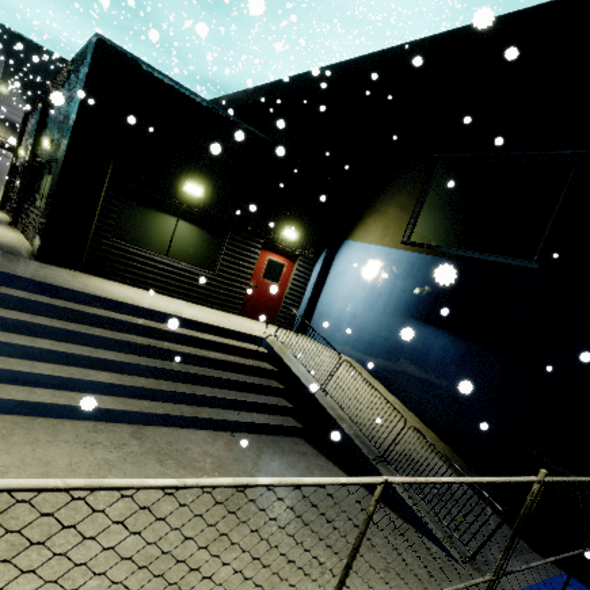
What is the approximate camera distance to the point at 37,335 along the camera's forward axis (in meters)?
7.03

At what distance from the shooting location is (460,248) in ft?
38.5

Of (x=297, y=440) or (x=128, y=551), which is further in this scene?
(x=297, y=440)

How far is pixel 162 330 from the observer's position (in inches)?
347

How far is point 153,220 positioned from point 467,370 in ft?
28.9

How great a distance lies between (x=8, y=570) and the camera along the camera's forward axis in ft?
10.6

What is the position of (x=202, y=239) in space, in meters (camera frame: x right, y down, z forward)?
(-2.64, -1.52, 12.52)

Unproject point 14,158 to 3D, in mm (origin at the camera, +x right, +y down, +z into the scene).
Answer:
(-14262, -6818, 22424)

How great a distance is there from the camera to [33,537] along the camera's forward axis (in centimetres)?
368

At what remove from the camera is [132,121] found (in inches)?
312

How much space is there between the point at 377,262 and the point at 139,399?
865cm

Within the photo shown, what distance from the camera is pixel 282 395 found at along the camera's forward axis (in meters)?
9.81

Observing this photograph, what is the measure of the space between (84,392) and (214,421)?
2262 millimetres

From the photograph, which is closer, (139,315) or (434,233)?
(139,315)

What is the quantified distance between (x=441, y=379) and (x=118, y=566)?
894cm

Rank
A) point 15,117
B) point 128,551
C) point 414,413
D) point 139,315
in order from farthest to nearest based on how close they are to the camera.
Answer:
point 15,117, point 414,413, point 139,315, point 128,551

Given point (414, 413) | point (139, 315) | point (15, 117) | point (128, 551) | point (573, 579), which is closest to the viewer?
point (128, 551)

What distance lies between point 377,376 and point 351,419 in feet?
13.4

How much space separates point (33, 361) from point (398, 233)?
10181 millimetres

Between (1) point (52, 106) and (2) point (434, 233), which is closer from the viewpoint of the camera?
(2) point (434, 233)

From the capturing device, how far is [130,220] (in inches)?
443

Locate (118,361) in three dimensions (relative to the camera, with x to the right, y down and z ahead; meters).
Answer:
(-3.10, 1.19, 7.41)

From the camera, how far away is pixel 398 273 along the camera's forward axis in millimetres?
12870
